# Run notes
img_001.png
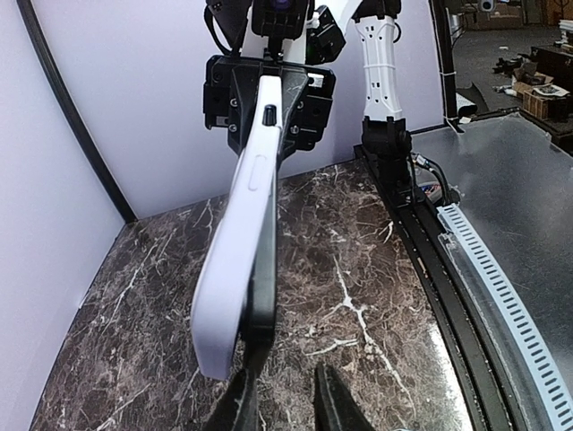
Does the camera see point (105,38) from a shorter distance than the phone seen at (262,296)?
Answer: Nope.
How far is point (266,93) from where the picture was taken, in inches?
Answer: 5.7
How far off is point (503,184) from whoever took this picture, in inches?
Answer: 19.7
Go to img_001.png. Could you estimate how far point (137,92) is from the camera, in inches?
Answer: 28.2
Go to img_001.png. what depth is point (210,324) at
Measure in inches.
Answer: 3.0
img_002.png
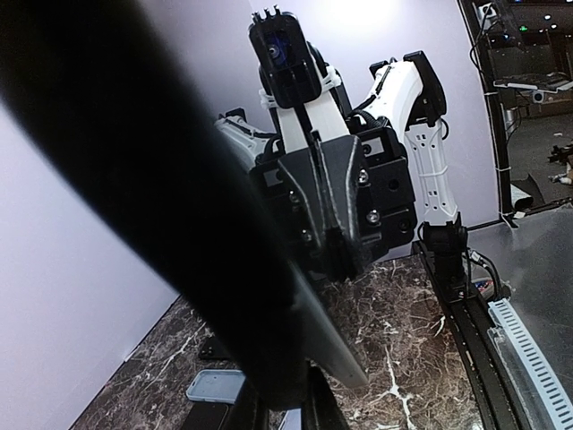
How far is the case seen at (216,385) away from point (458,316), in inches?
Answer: 17.9
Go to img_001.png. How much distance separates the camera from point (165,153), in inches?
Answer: 32.4
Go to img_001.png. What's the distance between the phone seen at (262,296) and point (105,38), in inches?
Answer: 33.4
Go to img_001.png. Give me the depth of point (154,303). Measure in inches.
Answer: 21.4
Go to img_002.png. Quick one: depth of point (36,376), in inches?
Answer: 16.2
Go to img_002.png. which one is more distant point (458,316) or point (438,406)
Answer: point (458,316)
